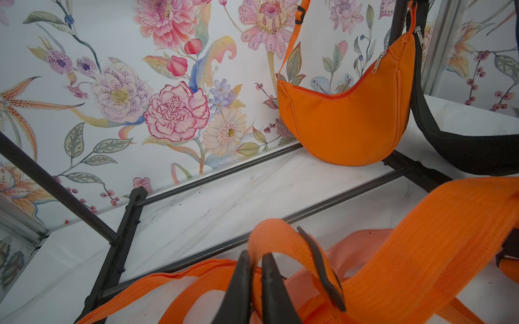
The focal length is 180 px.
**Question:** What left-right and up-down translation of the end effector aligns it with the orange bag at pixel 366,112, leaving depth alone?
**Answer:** 8.3 inches to the right, 0.1 inches up.

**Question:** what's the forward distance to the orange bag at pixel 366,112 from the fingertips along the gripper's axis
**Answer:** 11.2 inches.

